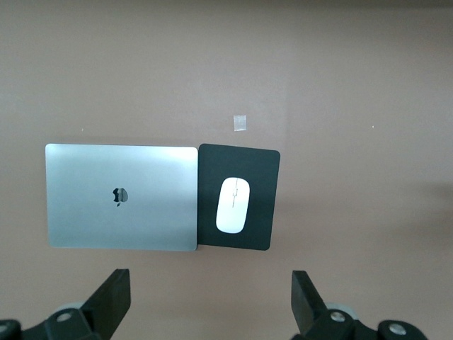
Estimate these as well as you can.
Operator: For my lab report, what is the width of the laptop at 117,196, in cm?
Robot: It measures about 20.7 cm.
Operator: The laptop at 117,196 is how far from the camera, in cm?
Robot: 54.0 cm, roughly.
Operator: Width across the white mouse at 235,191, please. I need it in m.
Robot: 0.057 m
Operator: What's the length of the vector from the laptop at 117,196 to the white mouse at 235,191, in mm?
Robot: 233 mm or so.
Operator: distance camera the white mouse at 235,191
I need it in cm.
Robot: Its depth is about 53.8 cm.
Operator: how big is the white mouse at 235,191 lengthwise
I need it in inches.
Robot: Looks like 4.3 in.
